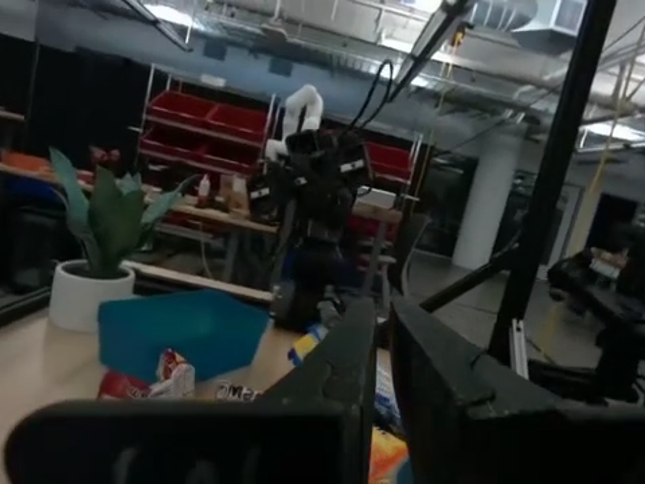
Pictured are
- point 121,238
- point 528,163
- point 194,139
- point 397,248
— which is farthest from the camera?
point 528,163

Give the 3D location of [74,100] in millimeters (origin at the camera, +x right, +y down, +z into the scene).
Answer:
(-2348, -1347, 4266)

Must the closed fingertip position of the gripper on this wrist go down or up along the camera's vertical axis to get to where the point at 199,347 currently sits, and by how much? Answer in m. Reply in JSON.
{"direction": "down", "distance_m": 0.105}

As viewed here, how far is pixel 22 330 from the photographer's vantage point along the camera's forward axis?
1.885 feet

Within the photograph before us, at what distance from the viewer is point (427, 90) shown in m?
4.69

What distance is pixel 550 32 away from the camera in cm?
348.9

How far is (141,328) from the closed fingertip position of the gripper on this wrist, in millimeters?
529

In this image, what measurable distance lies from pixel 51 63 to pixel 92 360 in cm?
470.4

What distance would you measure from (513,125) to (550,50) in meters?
0.94

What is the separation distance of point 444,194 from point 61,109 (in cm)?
390.7

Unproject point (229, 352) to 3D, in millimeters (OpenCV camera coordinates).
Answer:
(-120, 144, 571)

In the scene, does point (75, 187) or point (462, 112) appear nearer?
point (75, 187)

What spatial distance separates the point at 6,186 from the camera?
10.112 feet

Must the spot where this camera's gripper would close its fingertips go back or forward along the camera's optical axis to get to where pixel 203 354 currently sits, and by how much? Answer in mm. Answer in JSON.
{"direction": "forward", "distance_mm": 424}

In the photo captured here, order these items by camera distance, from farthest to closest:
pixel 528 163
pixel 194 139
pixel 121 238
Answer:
pixel 528 163 → pixel 194 139 → pixel 121 238

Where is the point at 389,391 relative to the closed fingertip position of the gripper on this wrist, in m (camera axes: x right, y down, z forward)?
(0.063, 0.159, 0.404)

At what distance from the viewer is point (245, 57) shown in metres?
4.78

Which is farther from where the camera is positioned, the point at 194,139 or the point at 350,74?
the point at 350,74

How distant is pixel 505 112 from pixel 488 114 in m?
0.19

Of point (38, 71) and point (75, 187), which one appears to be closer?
point (75, 187)

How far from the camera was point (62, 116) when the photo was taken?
4.25 meters

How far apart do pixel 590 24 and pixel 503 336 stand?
1.952ft

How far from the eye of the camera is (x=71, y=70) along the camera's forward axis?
13.998 feet

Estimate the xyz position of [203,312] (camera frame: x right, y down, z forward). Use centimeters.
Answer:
(-17.4, 10.4, 65.3)

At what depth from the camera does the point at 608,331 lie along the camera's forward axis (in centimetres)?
81.2

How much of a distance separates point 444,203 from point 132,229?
4449 millimetres

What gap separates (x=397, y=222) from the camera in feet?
10.72
